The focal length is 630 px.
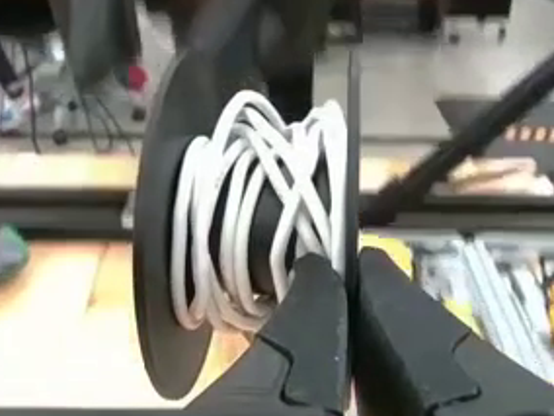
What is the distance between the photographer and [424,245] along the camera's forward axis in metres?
0.553

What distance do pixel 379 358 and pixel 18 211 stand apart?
598 millimetres

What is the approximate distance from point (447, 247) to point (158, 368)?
0.462 meters

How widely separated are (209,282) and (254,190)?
2.0 centimetres

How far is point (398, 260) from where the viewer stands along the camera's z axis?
52.4 centimetres

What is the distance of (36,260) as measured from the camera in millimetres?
564

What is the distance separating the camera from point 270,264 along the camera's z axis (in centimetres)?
12.0

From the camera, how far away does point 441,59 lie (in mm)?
3552

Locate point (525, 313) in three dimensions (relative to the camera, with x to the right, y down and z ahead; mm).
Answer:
(187, 79, 474)

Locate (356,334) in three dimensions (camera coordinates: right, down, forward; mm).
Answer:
(11, 17, 85)

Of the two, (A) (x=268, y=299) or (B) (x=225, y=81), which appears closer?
(A) (x=268, y=299)

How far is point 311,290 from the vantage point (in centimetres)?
8.7

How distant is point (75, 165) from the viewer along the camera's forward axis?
2.339ft

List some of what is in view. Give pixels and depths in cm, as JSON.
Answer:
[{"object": "small black reel", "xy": [244, 239], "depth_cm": 12.2}]

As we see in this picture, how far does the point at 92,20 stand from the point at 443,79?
324.5cm

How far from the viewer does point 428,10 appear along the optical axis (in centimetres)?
22.6

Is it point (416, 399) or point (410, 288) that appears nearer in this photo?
point (416, 399)

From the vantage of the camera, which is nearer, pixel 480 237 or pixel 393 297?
pixel 393 297
